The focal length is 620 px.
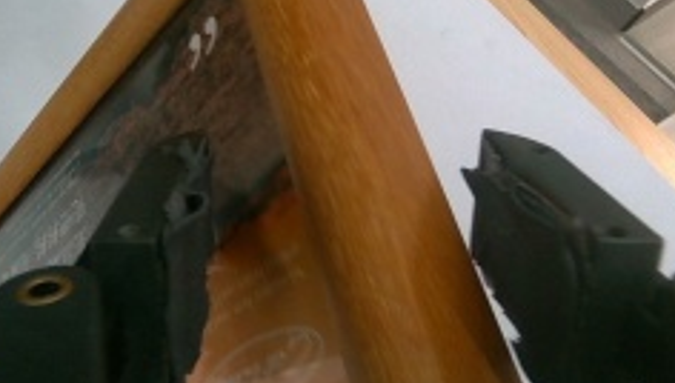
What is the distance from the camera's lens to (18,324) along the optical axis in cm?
6.0

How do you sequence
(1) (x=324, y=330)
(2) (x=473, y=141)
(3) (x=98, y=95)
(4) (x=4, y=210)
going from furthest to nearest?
(2) (x=473, y=141) > (4) (x=4, y=210) > (3) (x=98, y=95) > (1) (x=324, y=330)

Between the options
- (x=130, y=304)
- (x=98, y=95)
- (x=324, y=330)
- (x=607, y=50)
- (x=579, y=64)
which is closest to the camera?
(x=130, y=304)

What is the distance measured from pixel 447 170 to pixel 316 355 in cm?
22.4

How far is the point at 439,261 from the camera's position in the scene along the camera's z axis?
7.6 cm

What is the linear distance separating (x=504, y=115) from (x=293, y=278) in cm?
27.3

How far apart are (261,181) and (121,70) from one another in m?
0.070

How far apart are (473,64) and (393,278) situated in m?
0.310

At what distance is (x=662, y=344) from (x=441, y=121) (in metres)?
0.263

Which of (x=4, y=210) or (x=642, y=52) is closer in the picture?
(x=4, y=210)

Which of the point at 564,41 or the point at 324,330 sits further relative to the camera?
the point at 564,41

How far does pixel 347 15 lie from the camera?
0.092 meters

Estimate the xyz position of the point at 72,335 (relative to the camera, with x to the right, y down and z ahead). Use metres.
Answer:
(-0.025, 0.014, 0.058)

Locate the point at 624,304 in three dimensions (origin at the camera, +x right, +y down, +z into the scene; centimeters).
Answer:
(3.3, 1.3, 7.4)

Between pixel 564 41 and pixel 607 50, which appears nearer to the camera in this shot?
pixel 564 41

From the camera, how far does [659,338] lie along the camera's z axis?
0.234 feet

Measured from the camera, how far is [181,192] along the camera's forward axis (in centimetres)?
8.0

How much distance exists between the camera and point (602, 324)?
0.075 m

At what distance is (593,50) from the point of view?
1.616 meters

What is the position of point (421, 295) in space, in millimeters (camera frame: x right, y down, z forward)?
(9, 12, 72)

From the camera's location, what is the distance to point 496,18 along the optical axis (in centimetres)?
39.1

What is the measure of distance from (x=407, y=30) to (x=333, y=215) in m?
0.291

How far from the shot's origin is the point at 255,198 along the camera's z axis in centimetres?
9.2
